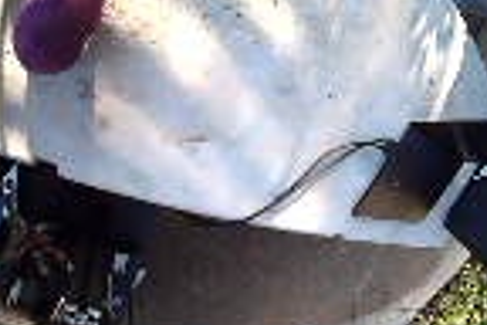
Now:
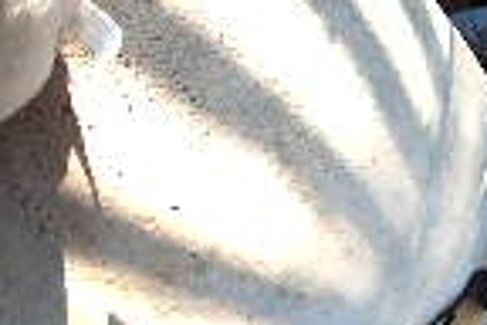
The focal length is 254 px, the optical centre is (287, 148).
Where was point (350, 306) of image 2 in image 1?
[276, 52]
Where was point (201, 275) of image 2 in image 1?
out of view
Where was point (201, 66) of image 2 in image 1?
out of view
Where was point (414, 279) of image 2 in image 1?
[336, 69]
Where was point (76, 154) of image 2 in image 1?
out of view
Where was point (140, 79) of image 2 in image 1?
out of view
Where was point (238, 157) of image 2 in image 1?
out of view
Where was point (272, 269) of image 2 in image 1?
out of view
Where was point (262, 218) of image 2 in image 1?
out of view
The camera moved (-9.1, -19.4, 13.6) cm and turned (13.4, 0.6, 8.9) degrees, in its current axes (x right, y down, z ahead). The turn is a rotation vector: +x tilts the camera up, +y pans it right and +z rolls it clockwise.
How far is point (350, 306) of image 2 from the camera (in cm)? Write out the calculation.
In image 1: (276, 52)
Lens distortion: too large to triangulate
Depth ≈ 21.4 cm
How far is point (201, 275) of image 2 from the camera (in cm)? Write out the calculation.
In image 1: out of view, so can't triangulate
Depth ≈ 14.1 cm
